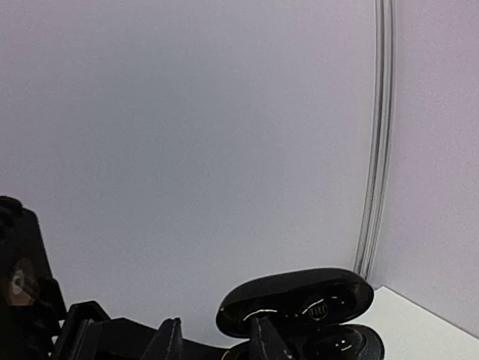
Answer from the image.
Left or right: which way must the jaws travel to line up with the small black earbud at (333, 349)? right
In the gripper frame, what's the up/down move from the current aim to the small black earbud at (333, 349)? down by 1.1 cm
